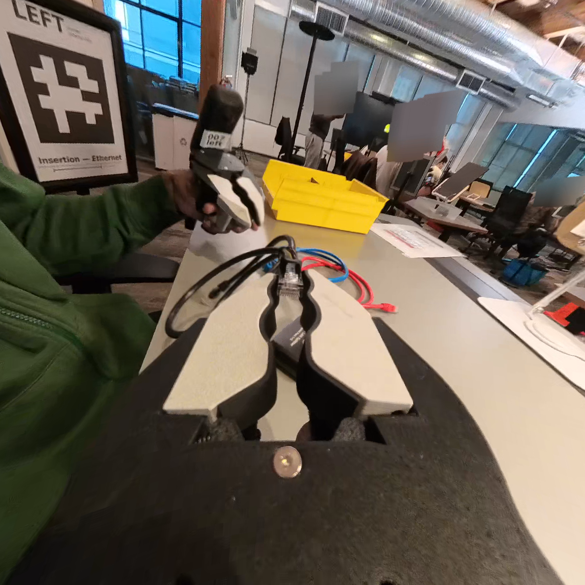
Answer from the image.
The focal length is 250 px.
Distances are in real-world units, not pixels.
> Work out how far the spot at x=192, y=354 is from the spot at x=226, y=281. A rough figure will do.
I'd say 10 inches.
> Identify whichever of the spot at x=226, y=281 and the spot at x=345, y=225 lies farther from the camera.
The more distant is the spot at x=345, y=225.
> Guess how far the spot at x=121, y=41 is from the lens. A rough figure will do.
I'd say 20 inches.
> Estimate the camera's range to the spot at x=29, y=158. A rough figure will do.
Somewhere near 18 inches.
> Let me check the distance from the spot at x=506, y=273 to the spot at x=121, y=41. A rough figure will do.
That's roughly 174 inches.
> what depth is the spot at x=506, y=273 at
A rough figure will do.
Estimated at 134 inches.
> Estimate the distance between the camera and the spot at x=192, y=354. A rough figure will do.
Maybe 3 inches.
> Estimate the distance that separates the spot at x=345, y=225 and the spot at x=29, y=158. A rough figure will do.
Best guess: 26 inches.
